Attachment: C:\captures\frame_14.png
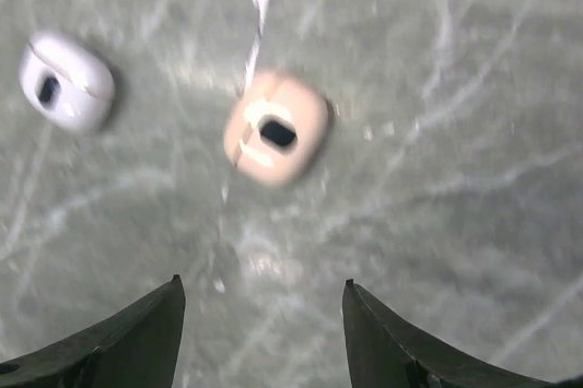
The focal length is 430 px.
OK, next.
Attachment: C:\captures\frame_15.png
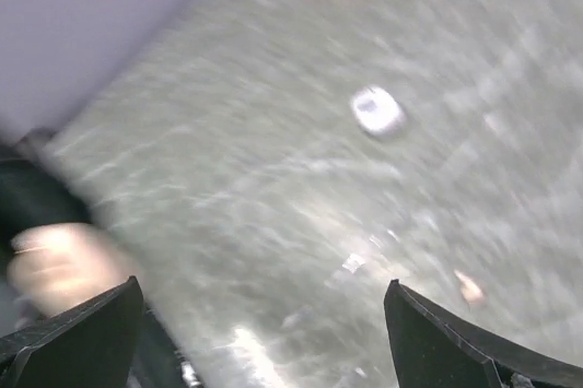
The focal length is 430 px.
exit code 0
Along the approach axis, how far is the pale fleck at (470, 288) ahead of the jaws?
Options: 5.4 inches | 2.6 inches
5.4 inches

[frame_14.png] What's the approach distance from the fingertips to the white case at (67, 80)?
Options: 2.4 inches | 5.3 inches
5.3 inches

